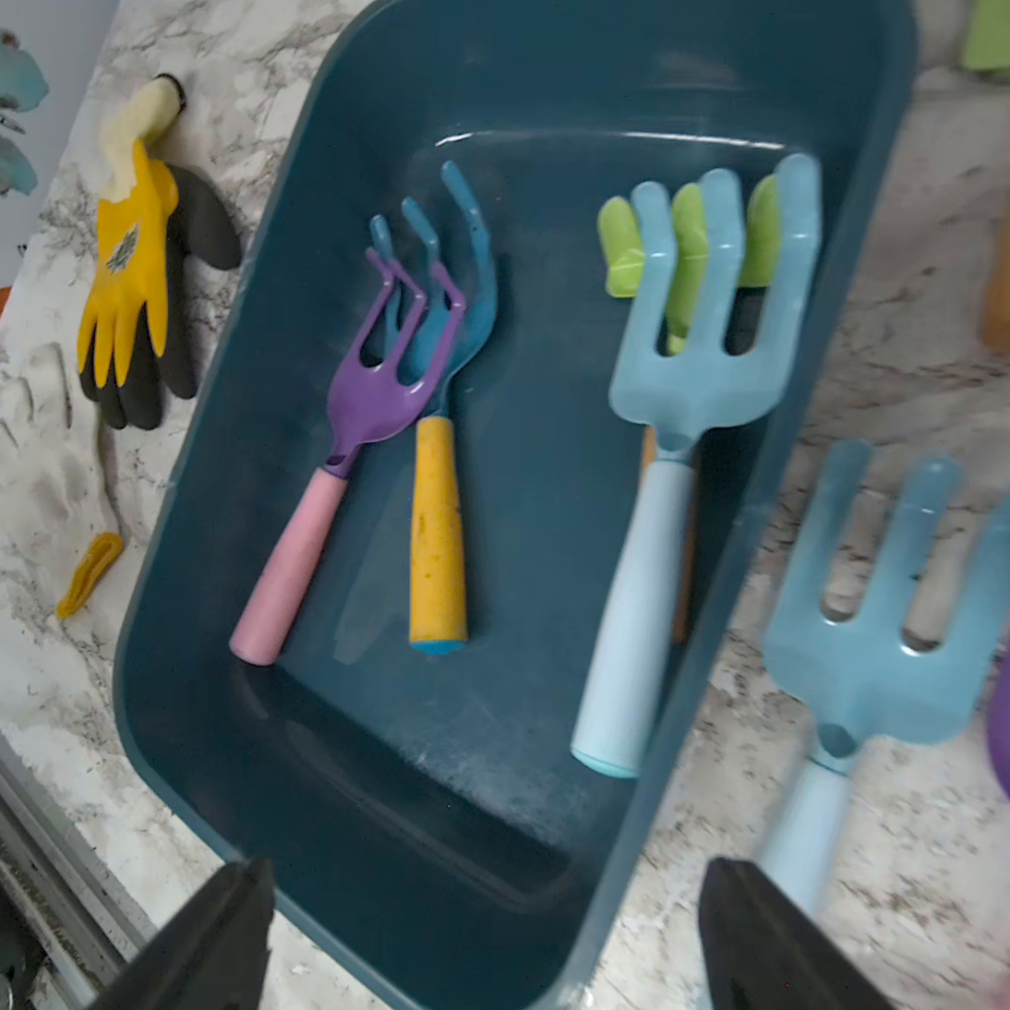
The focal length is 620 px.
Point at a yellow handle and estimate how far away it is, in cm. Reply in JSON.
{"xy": [436, 544], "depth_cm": 27.7}
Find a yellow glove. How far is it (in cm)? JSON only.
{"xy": [127, 366], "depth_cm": 39.8}
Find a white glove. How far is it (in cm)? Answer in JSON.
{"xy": [35, 486], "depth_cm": 45.6}
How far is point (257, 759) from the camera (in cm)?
30.2
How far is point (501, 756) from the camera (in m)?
0.274
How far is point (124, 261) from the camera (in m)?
0.420
